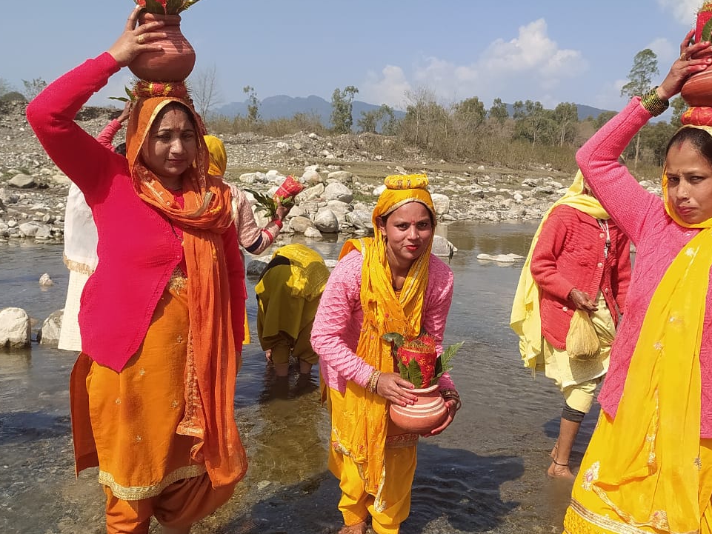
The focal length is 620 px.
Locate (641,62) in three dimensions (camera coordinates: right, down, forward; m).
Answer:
(17.45, -12.47, 37.87)

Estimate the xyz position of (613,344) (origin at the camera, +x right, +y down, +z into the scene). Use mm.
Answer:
(974, 294, 2324)

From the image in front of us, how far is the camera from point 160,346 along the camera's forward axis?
2.45 meters

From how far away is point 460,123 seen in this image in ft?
123

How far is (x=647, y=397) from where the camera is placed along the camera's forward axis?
209cm

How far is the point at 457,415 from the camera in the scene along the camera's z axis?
206 inches

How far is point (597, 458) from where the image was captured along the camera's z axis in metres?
2.22

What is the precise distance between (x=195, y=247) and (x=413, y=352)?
1.04 metres

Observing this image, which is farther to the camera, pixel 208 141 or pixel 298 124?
pixel 298 124

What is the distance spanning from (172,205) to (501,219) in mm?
17543

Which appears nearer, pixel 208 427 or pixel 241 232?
pixel 208 427

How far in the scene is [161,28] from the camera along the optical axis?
2.38m

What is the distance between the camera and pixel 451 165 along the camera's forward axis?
3270 cm

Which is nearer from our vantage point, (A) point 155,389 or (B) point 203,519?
(A) point 155,389

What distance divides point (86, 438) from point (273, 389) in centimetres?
296

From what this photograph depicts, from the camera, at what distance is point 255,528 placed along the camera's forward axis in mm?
3505

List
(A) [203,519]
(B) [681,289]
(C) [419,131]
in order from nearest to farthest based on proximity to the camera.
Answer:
(B) [681,289] → (A) [203,519] → (C) [419,131]

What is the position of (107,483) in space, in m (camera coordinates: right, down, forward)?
(-0.99, 0.86, 2.49)

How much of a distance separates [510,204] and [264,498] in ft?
63.1

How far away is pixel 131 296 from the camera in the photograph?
2412mm

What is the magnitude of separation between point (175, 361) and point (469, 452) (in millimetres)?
2774

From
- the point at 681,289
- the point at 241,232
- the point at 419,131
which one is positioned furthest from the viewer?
the point at 419,131

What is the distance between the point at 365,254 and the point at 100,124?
27941 mm
